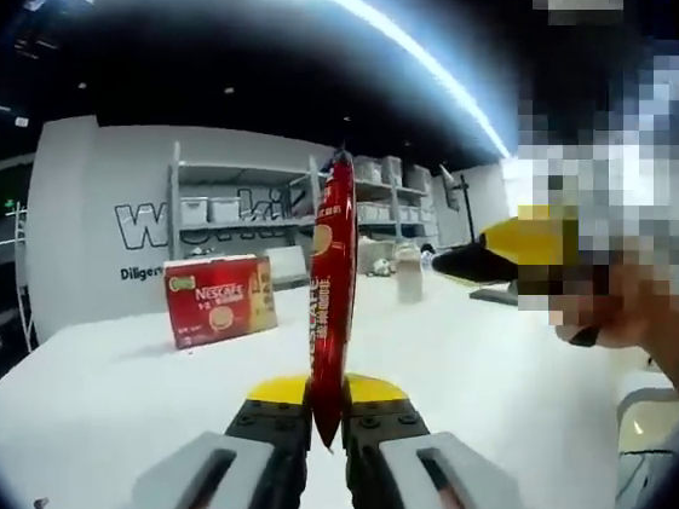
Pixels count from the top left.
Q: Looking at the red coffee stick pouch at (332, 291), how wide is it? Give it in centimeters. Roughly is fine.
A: 2
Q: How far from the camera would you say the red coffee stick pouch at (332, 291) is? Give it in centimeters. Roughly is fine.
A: 10
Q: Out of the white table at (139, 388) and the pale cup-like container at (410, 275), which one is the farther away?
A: pale cup-like container
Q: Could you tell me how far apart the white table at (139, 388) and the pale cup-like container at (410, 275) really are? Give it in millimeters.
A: 685
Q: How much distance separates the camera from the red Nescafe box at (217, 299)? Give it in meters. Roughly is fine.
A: 0.49
